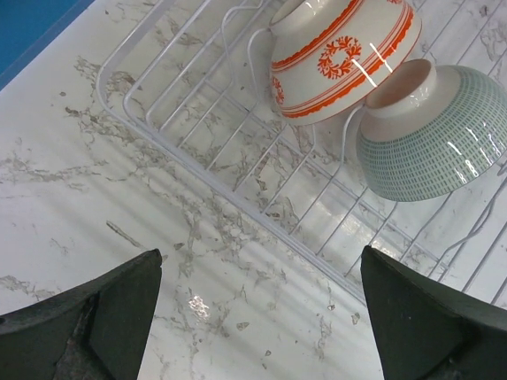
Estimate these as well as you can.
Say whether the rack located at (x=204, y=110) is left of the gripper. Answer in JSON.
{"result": true}
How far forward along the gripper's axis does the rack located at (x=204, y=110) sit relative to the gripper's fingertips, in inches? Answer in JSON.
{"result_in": 7.6}
